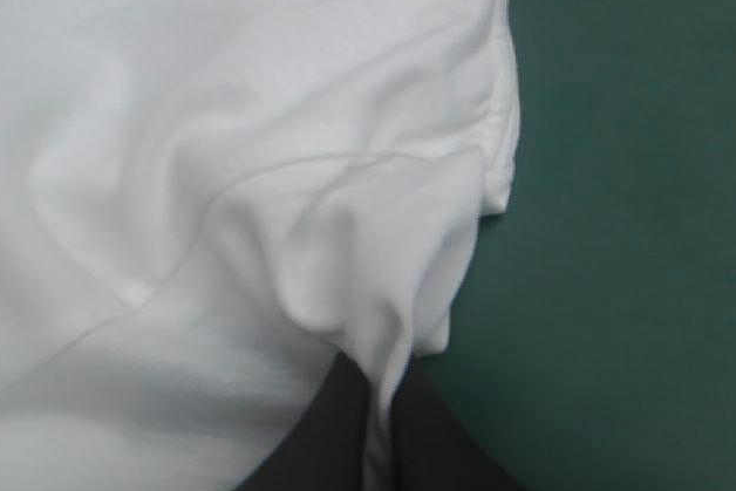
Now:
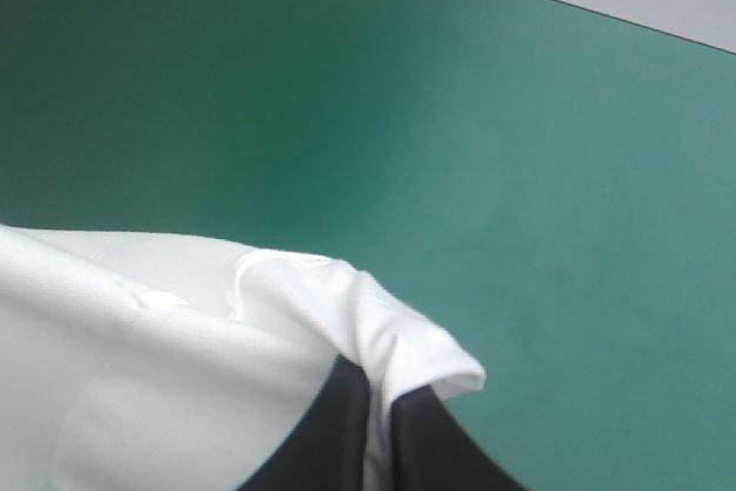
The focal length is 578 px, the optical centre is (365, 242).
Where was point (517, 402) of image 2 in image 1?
[639, 362]
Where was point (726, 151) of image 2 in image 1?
out of view
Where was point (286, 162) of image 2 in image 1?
out of view
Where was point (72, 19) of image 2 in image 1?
out of view
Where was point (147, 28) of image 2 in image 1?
out of view
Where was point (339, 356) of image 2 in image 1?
moved
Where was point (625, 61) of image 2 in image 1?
out of view
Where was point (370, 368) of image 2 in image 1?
moved
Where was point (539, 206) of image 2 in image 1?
out of view
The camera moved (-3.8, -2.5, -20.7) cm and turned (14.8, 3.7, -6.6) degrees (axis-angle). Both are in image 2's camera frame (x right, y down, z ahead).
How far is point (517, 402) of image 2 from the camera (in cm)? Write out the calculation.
In image 1: (639, 362)
Lens distortion: small
Corrected for the turn = (639, 362) rotated by (-14.8, -3.7, 6.6) degrees = (594, 556)
Disparity in y = 556 - 402 = 154 px
Pixels from centre = 556 - 242 = 314 px
Depth = (focal length * move down - pixels from centre * move ahead) / disparity = (578 * (-2.5) - 314 * (-20.7)) / 154 = (-1445 - (-6499.8)) / 154 = 5054.8 / 154 = 32.8 cm
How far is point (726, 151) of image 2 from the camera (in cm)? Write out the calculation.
In image 1: out of view, so can't triangulate
Depth by eye: about 42.0 cm
